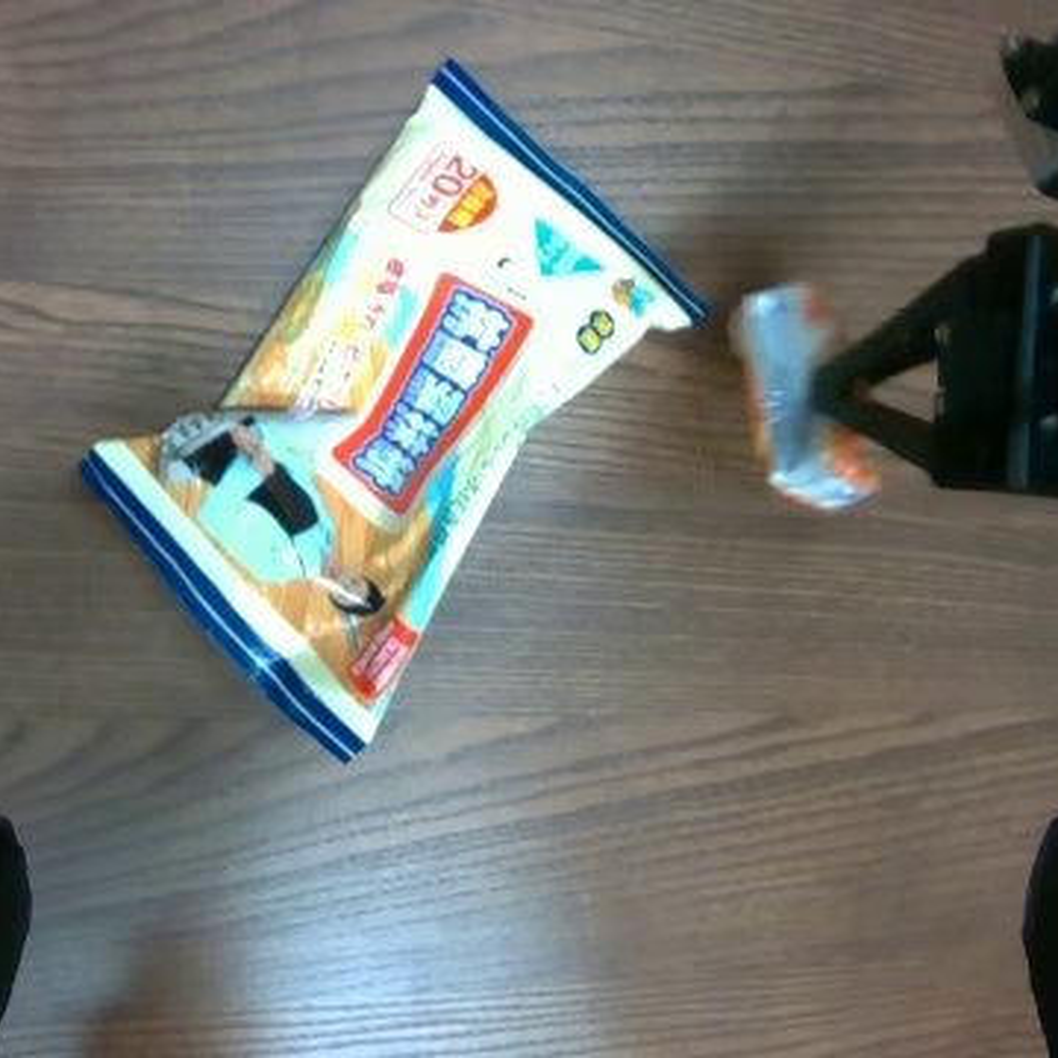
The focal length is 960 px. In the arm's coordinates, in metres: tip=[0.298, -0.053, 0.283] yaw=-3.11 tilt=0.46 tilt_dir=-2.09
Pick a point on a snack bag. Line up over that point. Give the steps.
Snack bag: pixel (301, 501)
Where the gripper would land: (328, 584)
Offset right in the image ≈ -0.009 m
Offset up in the image ≈ 0.028 m
Image right, in the arm's axes = (cos(yaw), sin(yaw)) = (cos(-3.11), sin(-3.11)) = (-1.000, -0.032)
Image up, in the arm's axes = (-sin(yaw), cos(yaw)) = (0.032, -1.000)
Move = offset right × image right + offset up × image up = -0.009 × (-1.000, -0.032) + 0.028 × (0.032, -1.000) = (0.010, -0.028) m
Target = tip + move = (0.298, -0.053) + (0.010, -0.028) = (0.308, -0.081) m
Distance to move = √(0.010² + (-0.028)²) = 0.030 m
Lined up to begin with (within 0.02 m)? 0.030 ≥ 0.02, so no
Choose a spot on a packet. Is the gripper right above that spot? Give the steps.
Packet: pixel (809, 451)
Where the gripper would land: (328, 584)
Offset right in the image ≈ 0.172 m
Offset up in the image ≈ 0.048 m
Image right, in the arm's axes = (cos(yaw), sin(yaw)) = (cos(-3.11), sin(-3.11)) = (-1.000, -0.032)
Image up, in the arm's axes = (-sin(yaw), cos(yaw)) = (0.032, -1.000)
Move = offset right × image right + offset up × image up = 0.172 × (-1.000, -0.032) + 0.048 × (0.032, -1.000) = (-0.170, -0.054) m
Target = tip + move = (0.298, -0.053) + (-0.170, -0.054) = (0.128, -0.107) m
Distance to move = √((-0.170)² + (-0.054)²) = 0.178 m
Lined up (within 0.02 m)? 0.178 ≥ 0.02, so no
